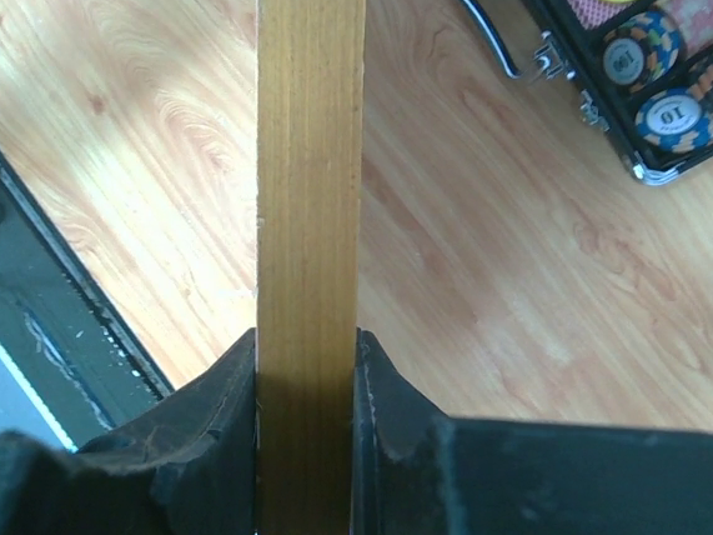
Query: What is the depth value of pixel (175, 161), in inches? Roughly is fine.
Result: Around 18 inches.
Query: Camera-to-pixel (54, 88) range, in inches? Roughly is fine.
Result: That's 19 inches.
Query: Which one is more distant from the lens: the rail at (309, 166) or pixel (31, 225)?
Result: That's pixel (31, 225).
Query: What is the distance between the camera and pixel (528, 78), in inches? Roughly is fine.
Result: Roughly 15 inches from the viewpoint.
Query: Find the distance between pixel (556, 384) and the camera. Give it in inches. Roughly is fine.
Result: About 16 inches from the camera.
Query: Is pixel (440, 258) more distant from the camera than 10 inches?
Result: yes
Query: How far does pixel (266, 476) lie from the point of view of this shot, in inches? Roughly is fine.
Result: Maybe 4 inches.
